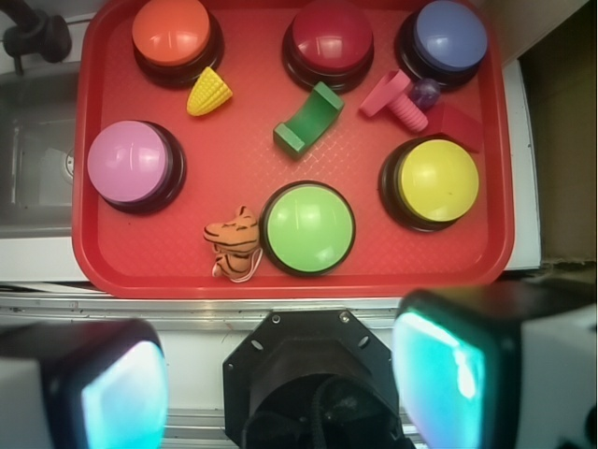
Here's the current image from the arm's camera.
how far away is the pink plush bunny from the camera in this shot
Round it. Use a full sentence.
I can't tell, because I don't see any pink plush bunny.
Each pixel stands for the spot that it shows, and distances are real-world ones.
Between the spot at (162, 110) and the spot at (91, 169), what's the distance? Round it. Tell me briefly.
About 0.09 m.
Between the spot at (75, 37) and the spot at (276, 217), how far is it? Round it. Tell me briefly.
0.28 m or so.
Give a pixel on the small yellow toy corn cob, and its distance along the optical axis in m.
(208, 93), 0.26 m
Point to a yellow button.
(436, 181)
